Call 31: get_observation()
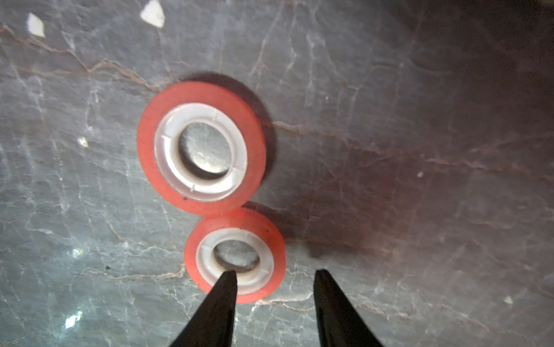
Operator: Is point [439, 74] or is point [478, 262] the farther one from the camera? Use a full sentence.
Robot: Seen from the camera, of point [439, 74] and point [478, 262] the further one is point [478, 262].
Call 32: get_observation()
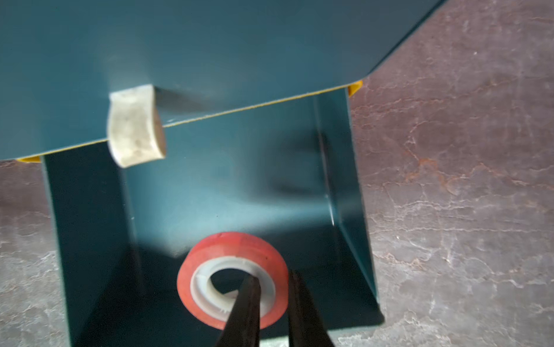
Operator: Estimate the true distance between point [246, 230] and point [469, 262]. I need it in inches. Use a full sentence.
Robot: The 3D distance between point [246, 230] and point [469, 262] comes to 7.8 in.
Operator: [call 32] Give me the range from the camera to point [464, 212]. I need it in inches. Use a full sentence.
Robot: From where the picture was taken, point [464, 212] is about 7.1 in away.
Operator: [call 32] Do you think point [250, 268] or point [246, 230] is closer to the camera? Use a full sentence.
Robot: Looking at point [250, 268] and point [246, 230], the camera sits closer to point [250, 268].
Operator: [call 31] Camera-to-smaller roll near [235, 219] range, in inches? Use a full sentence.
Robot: The distance between the lens and the smaller roll near [235, 219] is 3.7 in.
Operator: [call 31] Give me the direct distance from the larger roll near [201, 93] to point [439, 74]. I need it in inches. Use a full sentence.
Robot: The direct distance between the larger roll near [201, 93] and point [439, 74] works out to 3.6 in.
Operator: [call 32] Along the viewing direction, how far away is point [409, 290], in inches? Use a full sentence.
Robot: Point [409, 290] sits 7.1 in from the camera.
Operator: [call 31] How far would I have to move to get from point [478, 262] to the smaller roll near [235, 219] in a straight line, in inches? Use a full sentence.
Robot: In the real scene, point [478, 262] and the smaller roll near [235, 219] are separated by 5.1 in, point to point.
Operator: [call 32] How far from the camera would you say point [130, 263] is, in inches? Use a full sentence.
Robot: Seen from the camera, point [130, 263] lies at a depth of 6.6 in.
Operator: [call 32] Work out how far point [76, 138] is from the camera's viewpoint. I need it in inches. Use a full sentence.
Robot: Seen from the camera, point [76, 138] lies at a depth of 3.5 in.
